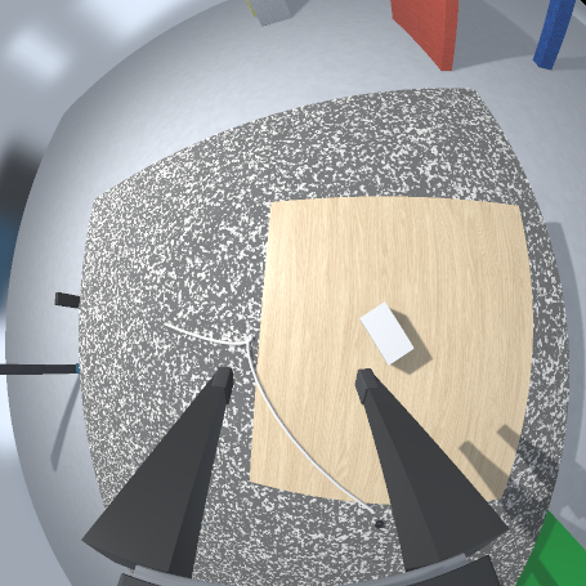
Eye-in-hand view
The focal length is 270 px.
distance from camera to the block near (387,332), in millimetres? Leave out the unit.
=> 313
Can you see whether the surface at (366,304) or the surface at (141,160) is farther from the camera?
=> surface at (141,160)
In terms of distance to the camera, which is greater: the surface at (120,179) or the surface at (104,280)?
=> surface at (120,179)
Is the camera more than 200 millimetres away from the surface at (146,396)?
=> yep
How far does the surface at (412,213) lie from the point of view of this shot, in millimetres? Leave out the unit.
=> 362
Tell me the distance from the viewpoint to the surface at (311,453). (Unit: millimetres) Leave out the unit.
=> 343
